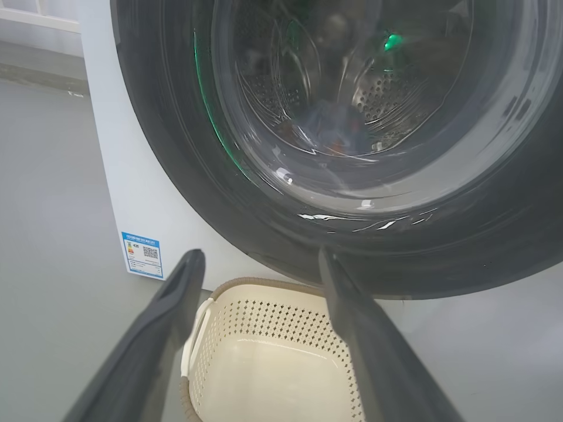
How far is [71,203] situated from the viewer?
67.2cm

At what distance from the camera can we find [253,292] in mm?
474

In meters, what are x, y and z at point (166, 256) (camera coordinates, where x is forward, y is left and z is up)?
(0.503, 0.204, -0.081)

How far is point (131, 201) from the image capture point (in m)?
0.431

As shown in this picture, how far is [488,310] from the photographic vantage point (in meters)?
0.725

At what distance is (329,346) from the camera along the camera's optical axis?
53.1cm

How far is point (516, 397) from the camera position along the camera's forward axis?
1.822 feet

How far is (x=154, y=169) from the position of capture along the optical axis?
38.8 cm

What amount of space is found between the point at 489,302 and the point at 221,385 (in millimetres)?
692

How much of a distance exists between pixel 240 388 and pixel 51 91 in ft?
4.119

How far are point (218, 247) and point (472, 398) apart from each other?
54.4cm

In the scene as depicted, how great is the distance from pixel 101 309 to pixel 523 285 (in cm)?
106.7

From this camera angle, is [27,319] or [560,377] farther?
[560,377]

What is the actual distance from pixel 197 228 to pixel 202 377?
0.733ft

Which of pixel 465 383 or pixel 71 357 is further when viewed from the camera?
pixel 465 383

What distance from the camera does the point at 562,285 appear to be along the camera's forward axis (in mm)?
874

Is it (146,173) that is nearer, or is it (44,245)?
(146,173)

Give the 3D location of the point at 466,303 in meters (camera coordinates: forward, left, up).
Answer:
(0.722, -0.456, -0.230)

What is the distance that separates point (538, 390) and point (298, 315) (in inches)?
20.92

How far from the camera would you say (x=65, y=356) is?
43.2 cm

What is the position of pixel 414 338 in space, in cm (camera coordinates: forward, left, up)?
(60.7, -27.5, -26.5)
